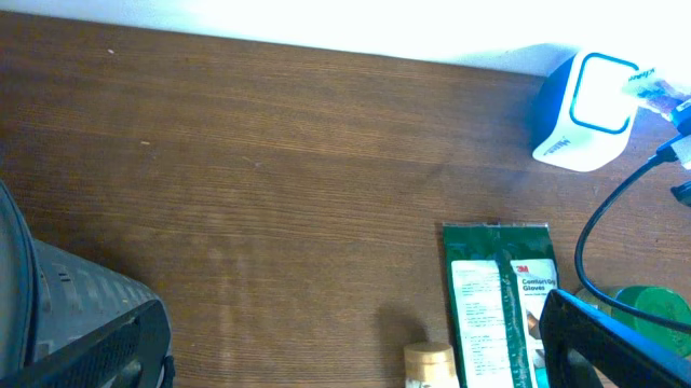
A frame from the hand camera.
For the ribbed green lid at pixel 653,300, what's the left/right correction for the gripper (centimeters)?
29.3 centimeters right
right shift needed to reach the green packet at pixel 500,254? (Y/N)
Y
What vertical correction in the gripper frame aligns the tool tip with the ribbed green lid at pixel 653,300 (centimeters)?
16.4 centimeters down
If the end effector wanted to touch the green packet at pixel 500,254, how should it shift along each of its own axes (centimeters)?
17.8 centimeters right, 16.8 centimeters down, 26.2 centimeters forward
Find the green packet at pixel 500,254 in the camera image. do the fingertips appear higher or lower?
lower
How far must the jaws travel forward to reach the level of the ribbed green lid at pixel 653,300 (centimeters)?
about 18.3 centimeters
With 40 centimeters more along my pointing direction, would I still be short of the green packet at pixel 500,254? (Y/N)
N
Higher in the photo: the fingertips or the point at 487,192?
the point at 487,192
